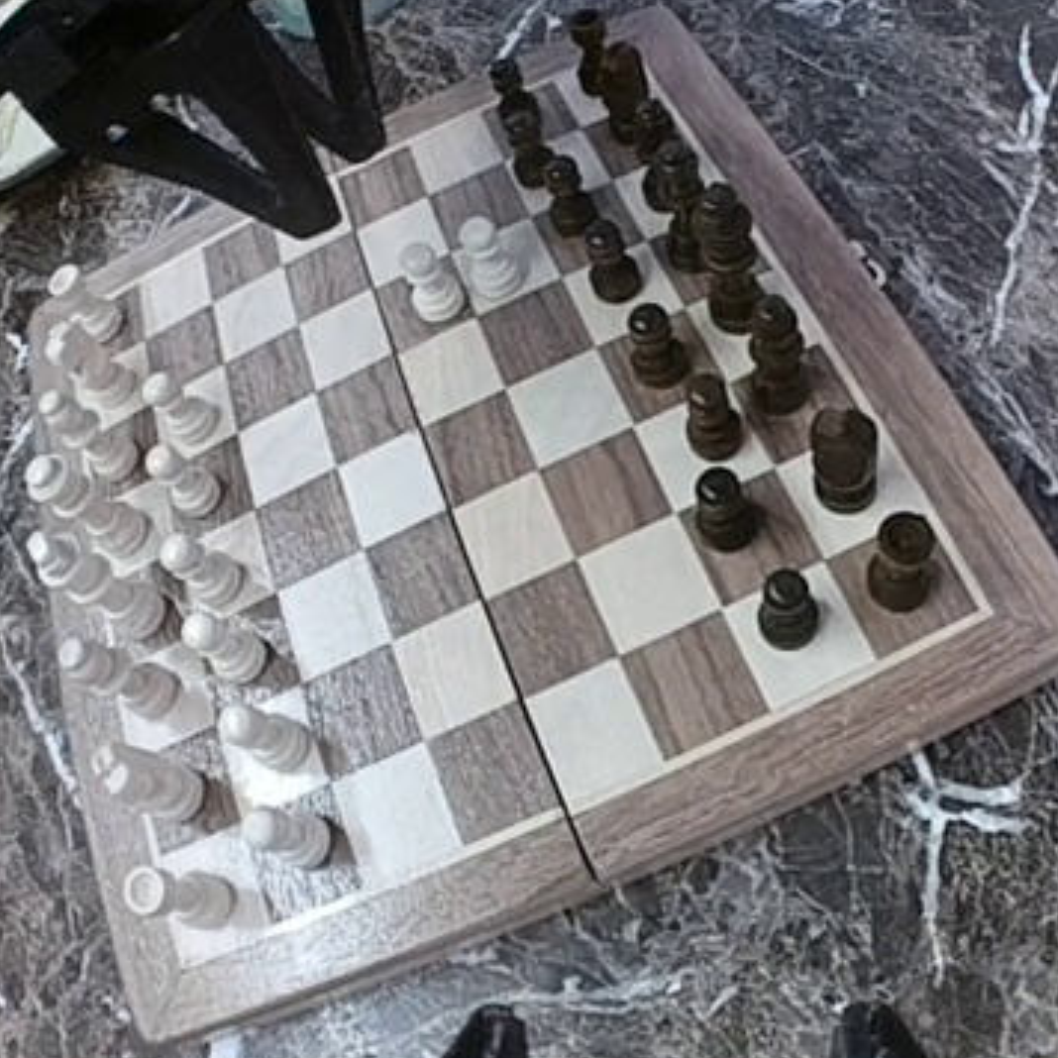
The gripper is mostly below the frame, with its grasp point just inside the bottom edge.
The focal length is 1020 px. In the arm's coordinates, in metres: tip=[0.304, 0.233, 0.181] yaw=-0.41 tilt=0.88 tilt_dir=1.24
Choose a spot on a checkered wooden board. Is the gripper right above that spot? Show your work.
Checkered wooden board: at (536, 682)
Spot straight below the gripper: (744, 1002)
Gap right in the picture ~ -0.052 m
Gap up in the picture ~ 0.082 m
Picture right, in the arm's axes = (cos(yaw), sin(yaw)) = (cos(-0.41), sin(-0.41)) = (0.917, -0.399)
Picture up, in the arm's axes = (-sin(yaw), cos(yaw)) = (0.399, 0.917)
Move = gap right * picture right + gap up * picture up = -0.052 * (0.917, -0.399) + 0.082 * (0.399, 0.917) = (-0.015, 0.096) m
New position = tip + move = (0.304, 0.233) + (-0.015, 0.096) = (0.289, 0.329) m
Length of the move = sqrt((-0.015)**2 + 0.096**2) = 0.097 m
Lined up (within 0.02 m)? 0.097 >= 0.02, so no
